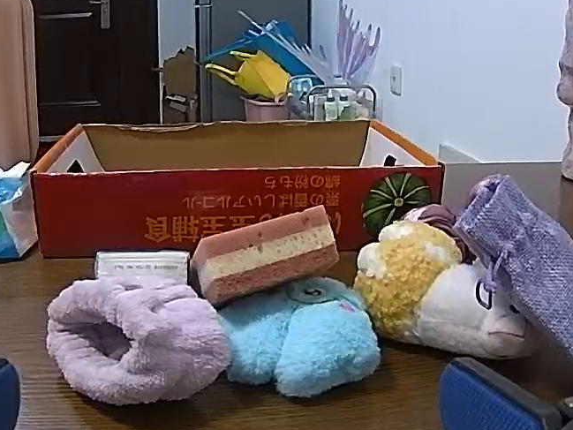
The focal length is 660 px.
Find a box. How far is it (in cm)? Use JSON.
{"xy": [114, 188], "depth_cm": 49.3}
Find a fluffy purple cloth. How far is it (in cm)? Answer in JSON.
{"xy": [148, 331], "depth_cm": 28.0}
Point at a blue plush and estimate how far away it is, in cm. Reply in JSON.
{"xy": [305, 335], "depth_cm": 32.4}
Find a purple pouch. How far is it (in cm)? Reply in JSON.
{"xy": [526, 252], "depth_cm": 30.1}
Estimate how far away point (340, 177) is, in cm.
50.1
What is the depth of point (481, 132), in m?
1.496
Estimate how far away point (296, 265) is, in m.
0.340
